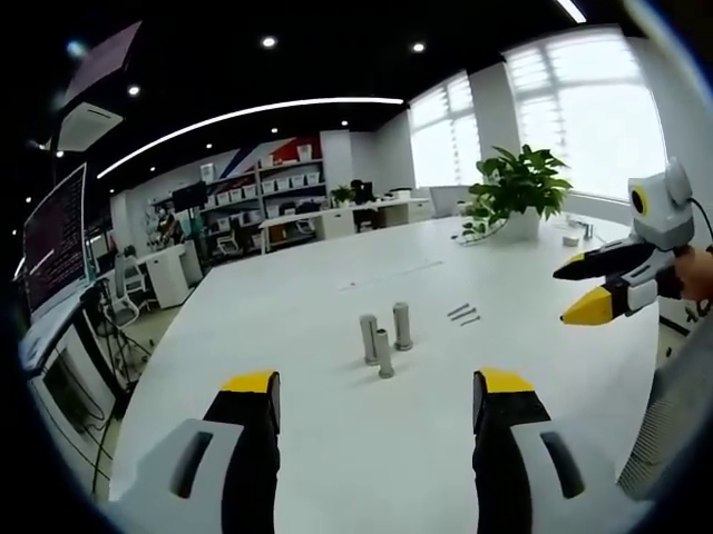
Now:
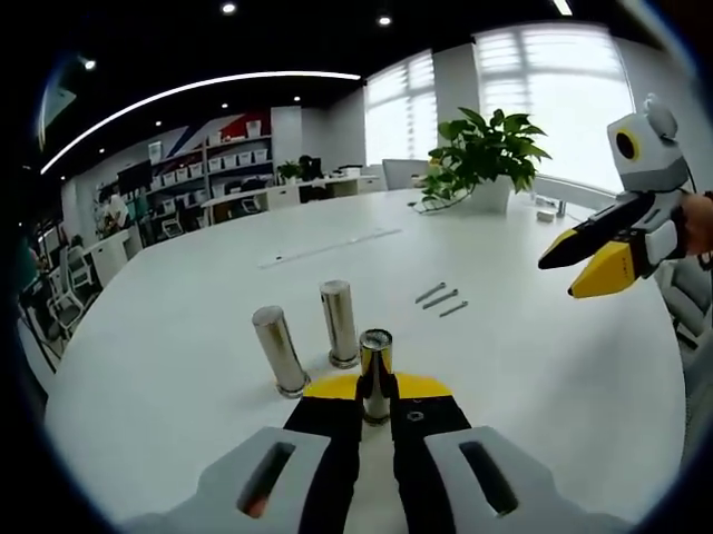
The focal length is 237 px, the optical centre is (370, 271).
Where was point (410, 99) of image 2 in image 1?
[453, 122]
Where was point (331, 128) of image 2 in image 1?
[380, 151]
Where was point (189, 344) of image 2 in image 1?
[295, 339]
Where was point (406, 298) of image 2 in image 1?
[440, 313]
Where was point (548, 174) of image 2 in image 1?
[584, 191]
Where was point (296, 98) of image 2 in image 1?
[344, 122]
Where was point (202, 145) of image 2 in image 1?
[254, 167]
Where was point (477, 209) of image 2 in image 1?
[509, 239]
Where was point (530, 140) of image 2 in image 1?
[555, 172]
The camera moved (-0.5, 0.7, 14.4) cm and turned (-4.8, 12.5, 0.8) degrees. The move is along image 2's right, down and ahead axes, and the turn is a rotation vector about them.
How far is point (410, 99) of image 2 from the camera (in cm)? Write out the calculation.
Match in image 1: (453, 122)
Lens distortion: too large to triangulate
Depth by eye ~ 291.7 cm
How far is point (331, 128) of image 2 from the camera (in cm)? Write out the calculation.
Match in image 1: (380, 151)
Lens distortion: too large to triangulate
Depth by eye ~ 506.8 cm
